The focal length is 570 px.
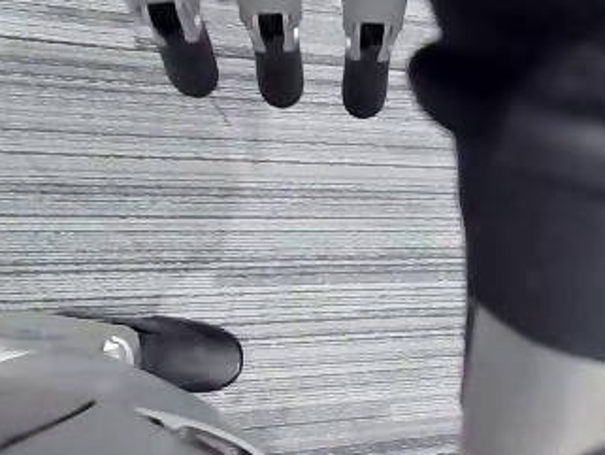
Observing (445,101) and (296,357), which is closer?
(445,101)

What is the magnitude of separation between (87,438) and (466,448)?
0.061 metres

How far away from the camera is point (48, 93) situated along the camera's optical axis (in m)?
0.552

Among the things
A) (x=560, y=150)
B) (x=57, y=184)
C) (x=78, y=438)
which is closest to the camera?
(x=560, y=150)

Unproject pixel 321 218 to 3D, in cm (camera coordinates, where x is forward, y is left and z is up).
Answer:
(58.7, -2.0, 0.9)

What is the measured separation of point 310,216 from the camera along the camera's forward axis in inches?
23.05

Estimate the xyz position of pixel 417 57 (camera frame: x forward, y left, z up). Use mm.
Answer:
(67, -14, 20)

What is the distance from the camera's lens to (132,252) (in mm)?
549

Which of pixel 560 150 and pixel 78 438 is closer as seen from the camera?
pixel 560 150

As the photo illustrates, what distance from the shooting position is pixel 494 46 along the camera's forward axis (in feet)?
0.181

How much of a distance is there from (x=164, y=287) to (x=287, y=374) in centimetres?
14.4

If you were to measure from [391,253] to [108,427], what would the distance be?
0.511m

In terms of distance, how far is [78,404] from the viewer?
11.9 cm

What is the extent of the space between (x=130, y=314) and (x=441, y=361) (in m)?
0.314

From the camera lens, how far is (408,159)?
0.616m

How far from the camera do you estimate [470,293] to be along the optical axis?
74mm

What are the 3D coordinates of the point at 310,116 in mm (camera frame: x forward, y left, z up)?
(601, -8, 118)

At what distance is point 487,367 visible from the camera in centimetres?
7.7

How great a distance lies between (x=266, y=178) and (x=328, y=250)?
0.097 meters

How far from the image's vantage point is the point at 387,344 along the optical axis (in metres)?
0.582

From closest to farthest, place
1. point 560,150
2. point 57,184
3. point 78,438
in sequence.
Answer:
point 560,150
point 78,438
point 57,184

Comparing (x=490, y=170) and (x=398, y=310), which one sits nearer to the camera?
(x=490, y=170)

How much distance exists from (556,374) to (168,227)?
20.22 inches
